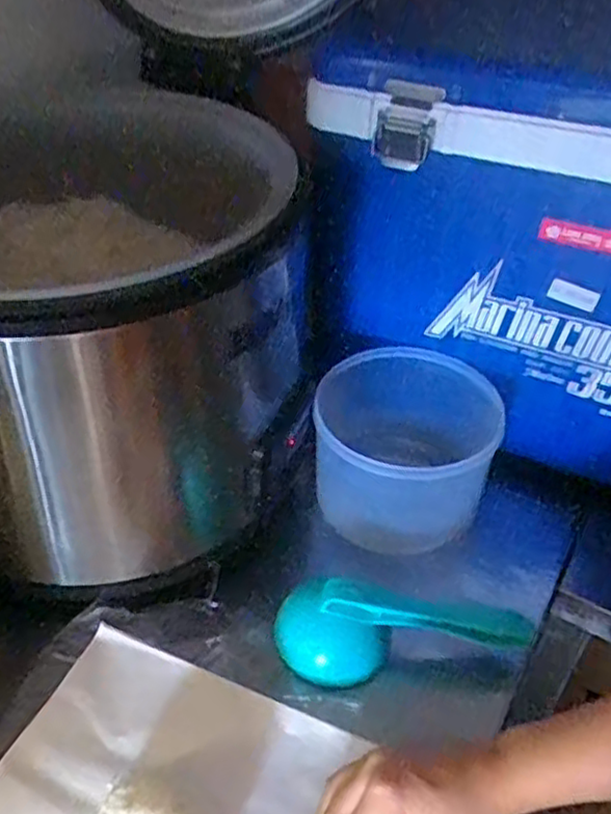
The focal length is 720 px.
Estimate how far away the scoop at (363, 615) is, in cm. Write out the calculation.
Endpoints: (283, 601), (529, 647)
Physical span ≈ 20.1 cm
Span in pixels = sqrt((529 - 283)^2 + (647 - 601)^2) = 250 px
Depth = focal length * physical span / span in pixels = 720 * 20.1 / 250 = 57.9 cm
